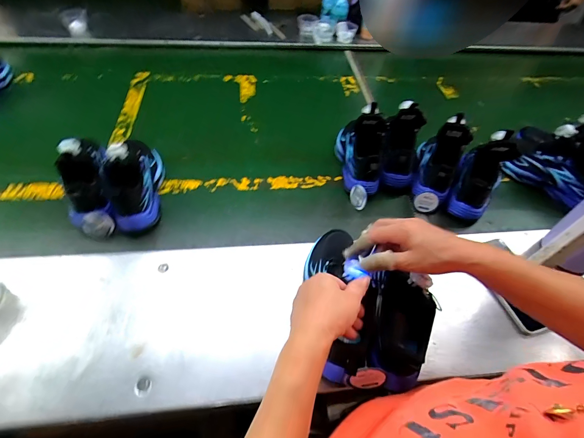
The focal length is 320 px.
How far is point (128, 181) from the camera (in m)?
0.56
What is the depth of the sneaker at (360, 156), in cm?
66.3
